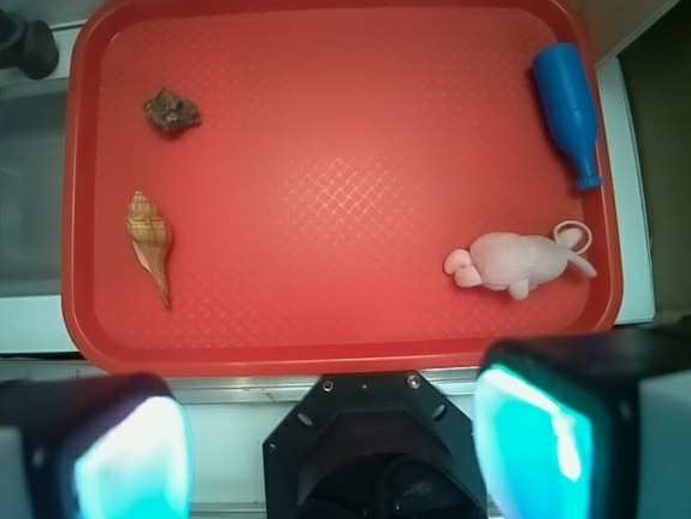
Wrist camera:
camera depth of the surface at x=378, y=188: 11.7 inches
3D dist the rock @ x=170, y=110 to the surface at x=185, y=71: 2.0 inches
measured distance the surface at x=94, y=30 to the surface at x=378, y=188: 10.1 inches
the surface at x=196, y=512–the surface at x=572, y=192 distance: 14.6 inches
the surface at x=185, y=71 distance from viewpoint: 11.8 inches
